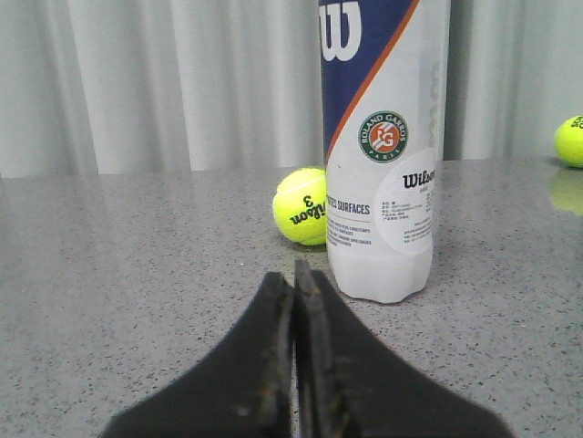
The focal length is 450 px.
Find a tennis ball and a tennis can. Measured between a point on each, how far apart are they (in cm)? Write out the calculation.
Tennis ball: pixel (301, 206), depth ~ 36.9 cm
Tennis can: pixel (384, 146), depth ~ 26.4 cm
Difference across the image ~ 6.0 cm
Depth difference = 36.9 - 26.4 = 10.5 cm
Total distance = sqrt(difference across the image**2 + depth difference**2) = sqrt(6.0**2 + 10.5**2) = 12.1 cm
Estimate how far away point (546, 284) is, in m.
0.317
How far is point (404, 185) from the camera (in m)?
0.272
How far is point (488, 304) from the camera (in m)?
0.297
